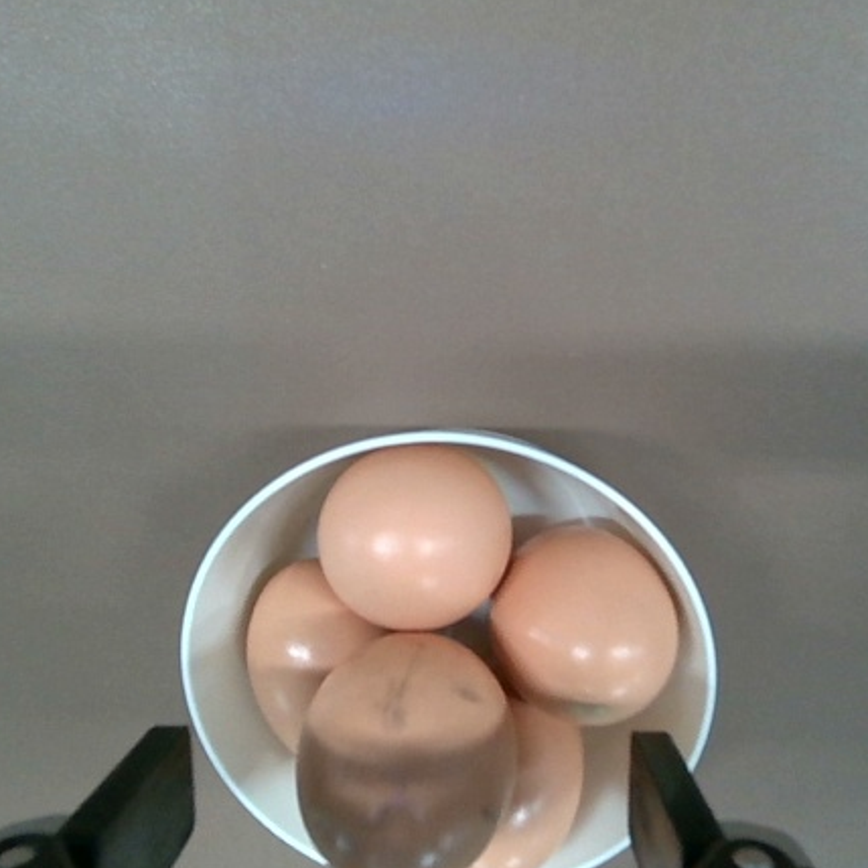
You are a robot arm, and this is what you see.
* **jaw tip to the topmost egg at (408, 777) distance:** 0.024 metres.
